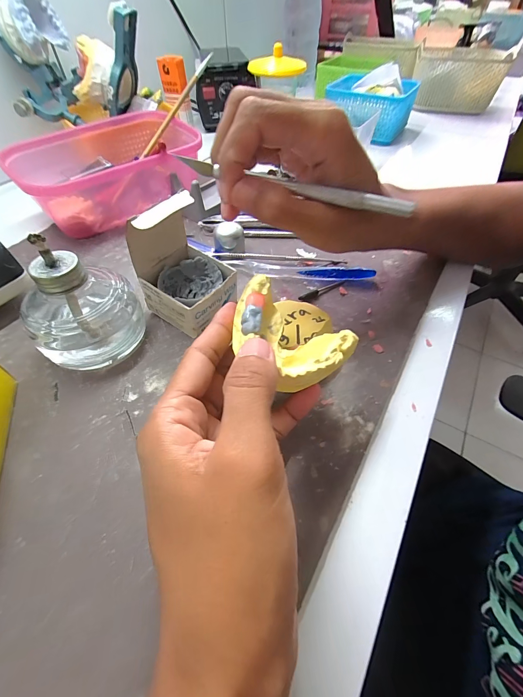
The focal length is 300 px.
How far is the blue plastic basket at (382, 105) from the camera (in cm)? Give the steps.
Edges: (324, 96), (417, 96)
True size ≈ 15.8 cm
Size in pixels = 417 − 324 = 93 px
Distance = focal length × true size ÷ size in pixels = 300 × 15.8 ÷ 93 = 51.0 cm
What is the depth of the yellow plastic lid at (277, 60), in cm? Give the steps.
Edges: (247, 65), (306, 65)
True size ≈ 8.7 cm
Size in pixels = 306 − 247 = 59 px
Distance = focal length × true size ÷ size in pixels = 300 × 8.7 ÷ 59 = 44.2 cm
